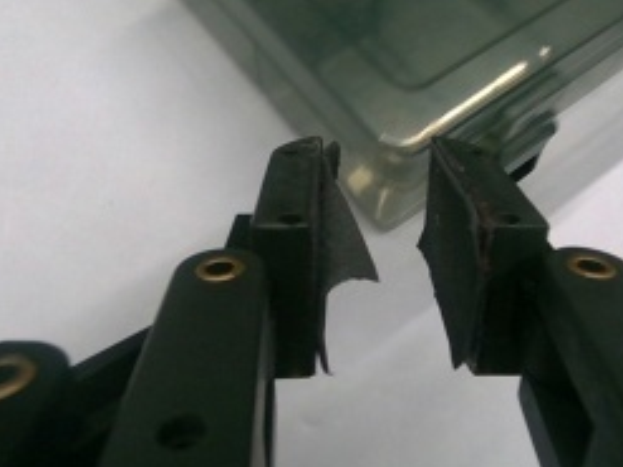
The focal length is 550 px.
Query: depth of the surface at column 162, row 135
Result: Approximately 17.7 cm
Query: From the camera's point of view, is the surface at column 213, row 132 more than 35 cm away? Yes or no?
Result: No
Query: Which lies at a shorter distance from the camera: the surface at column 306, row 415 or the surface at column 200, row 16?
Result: The surface at column 306, row 415
